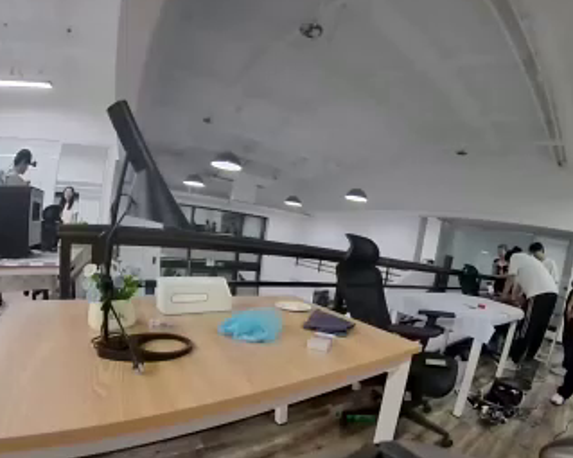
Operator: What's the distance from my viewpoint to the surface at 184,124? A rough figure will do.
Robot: 5.0 metres
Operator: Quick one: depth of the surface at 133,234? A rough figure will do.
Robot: 1.2 metres
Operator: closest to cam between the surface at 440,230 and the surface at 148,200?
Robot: The surface at 148,200
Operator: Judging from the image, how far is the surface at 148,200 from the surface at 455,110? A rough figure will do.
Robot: 4.6 metres
